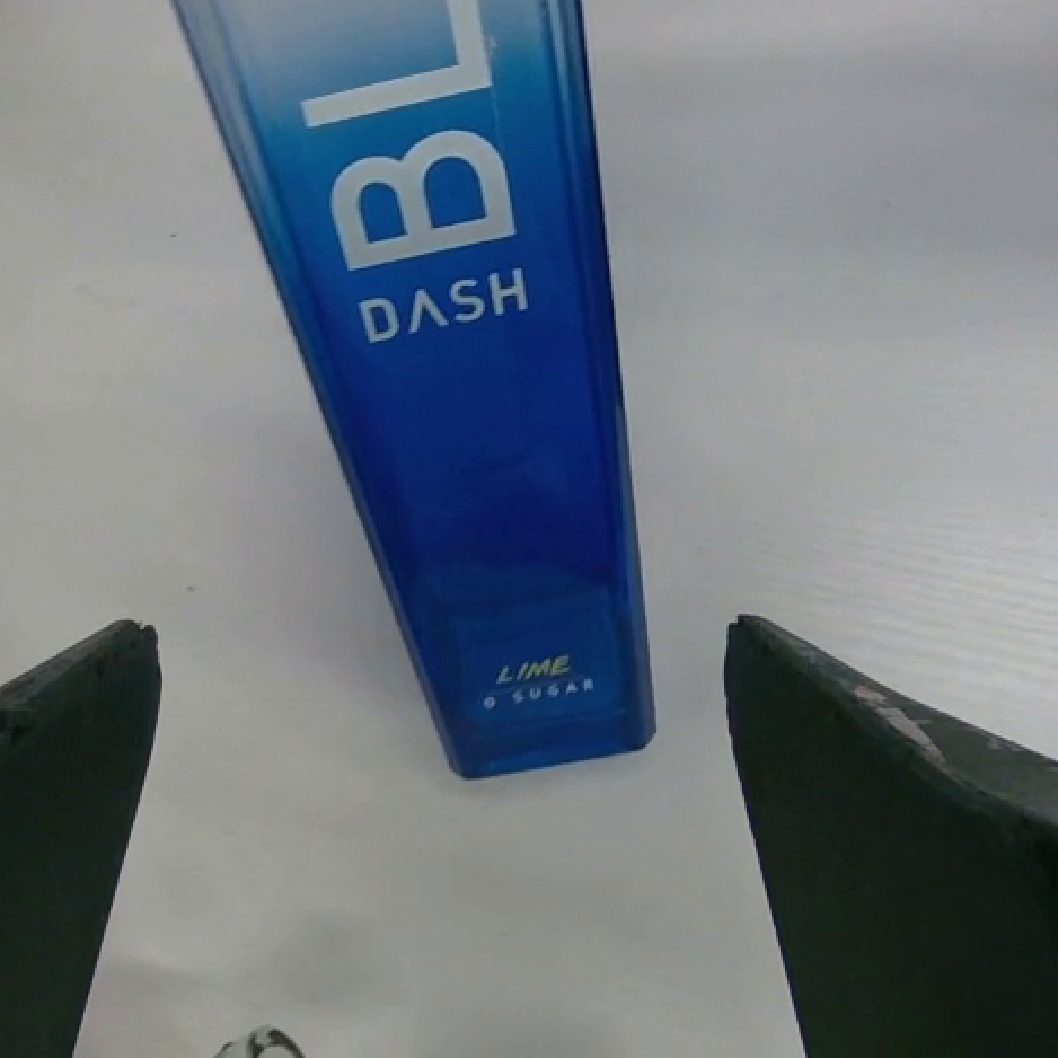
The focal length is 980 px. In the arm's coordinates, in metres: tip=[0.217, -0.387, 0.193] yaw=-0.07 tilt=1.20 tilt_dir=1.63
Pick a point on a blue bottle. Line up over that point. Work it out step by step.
Blue bottle: at (398, 82)
Spot straight below the gripper: (588, 712)
Gap right in the image ≈ -0.003 m
Gap up in the image ≈ 0.093 m
Image right, in the arm's axes = (cos(yaw), sin(yaw)) = (cos(-0.07), sin(-0.07)) = (0.998, -0.070)
Image up, in the arm's axes = (-sin(yaw), cos(yaw)) = (0.070, 0.998)
Move = gap right · image right + gap up · image up = -0.003 · (0.998, -0.070) + 0.093 · (0.070, 0.998) = (0.004, 0.093) m
Target = tip + move = (0.217, -0.387) + (0.004, 0.093) = (0.221, -0.294) m
Distance to move = √(0.004² + 0.093²) = 0.093 m
Lined up already (within 0.02 m)? 0.093 ≥ 0.02, so no
